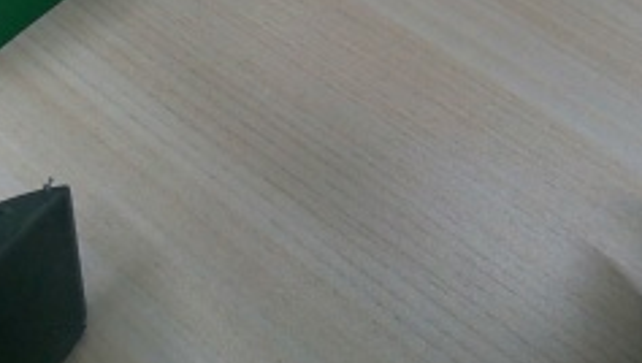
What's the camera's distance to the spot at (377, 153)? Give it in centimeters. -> roughly 11.0 centimeters
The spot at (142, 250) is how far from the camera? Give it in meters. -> roughly 0.102 meters
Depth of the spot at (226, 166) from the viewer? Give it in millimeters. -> roughly 109 millimeters
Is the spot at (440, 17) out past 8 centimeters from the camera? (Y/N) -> Y
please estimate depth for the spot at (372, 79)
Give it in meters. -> roughly 0.118 meters
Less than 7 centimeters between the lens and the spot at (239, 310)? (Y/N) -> N
